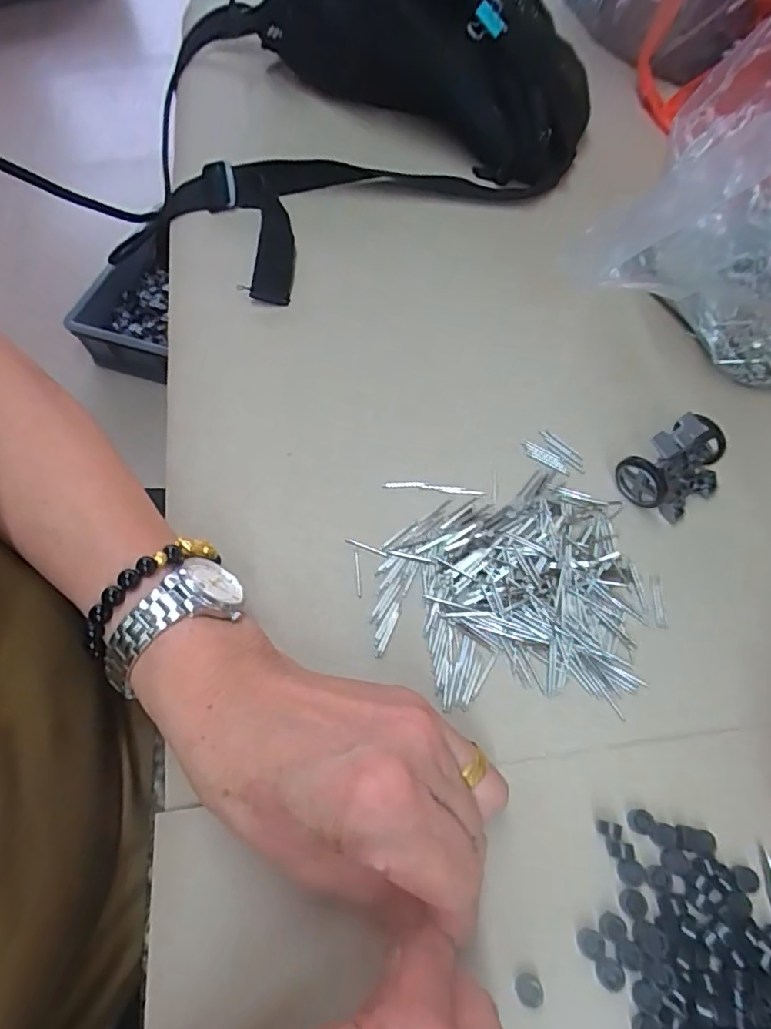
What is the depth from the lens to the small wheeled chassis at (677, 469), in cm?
27.8
